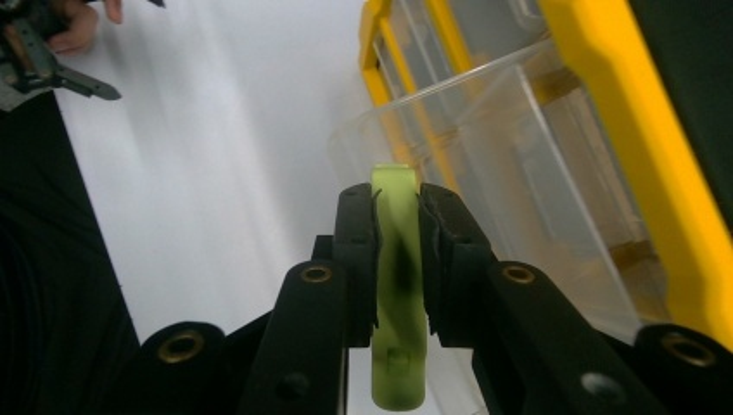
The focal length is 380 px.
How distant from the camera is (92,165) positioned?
40.1 centimetres

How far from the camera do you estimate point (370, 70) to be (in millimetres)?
416

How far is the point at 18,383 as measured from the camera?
408 mm

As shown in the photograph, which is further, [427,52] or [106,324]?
[106,324]

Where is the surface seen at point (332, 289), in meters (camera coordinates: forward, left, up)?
(0.068, 0.006, -0.015)

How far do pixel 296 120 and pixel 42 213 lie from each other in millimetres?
318

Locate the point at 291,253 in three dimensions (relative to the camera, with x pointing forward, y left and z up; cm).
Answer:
(41.6, 8.2, -5.1)

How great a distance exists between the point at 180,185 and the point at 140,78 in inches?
5.05

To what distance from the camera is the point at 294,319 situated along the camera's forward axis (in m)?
0.060

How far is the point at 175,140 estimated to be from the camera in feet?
1.354

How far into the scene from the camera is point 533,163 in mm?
179

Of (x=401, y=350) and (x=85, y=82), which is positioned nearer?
(x=401, y=350)

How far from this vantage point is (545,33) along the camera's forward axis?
0.562 feet

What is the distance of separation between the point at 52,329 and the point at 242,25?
0.410 m

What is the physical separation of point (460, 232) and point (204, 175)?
389 mm

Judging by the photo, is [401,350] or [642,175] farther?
[642,175]

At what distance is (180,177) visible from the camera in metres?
0.410
